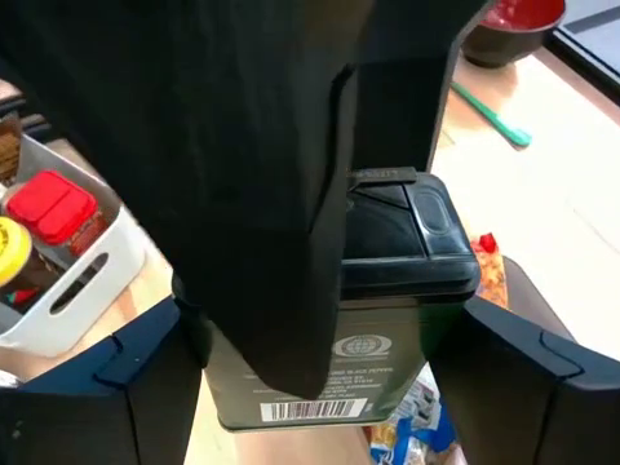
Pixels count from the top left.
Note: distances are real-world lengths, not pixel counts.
Any idea how far the spot at pixel 393,87 is from the spot at pixel 43,142?
46.5 centimetres
Any idea how far the spot at pixel 403,320 is from the spot at pixel 603,116?
49.8 centimetres
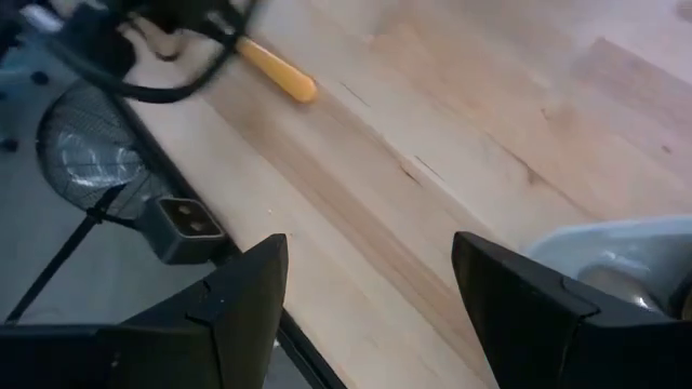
Any idea how far the spot at pixel 573,134 is from the spot at pixel 438,343?
15.2 centimetres
Any idea how far the spot at pixel 514,202 is from the spot at pixel 409,176?
6.8 centimetres
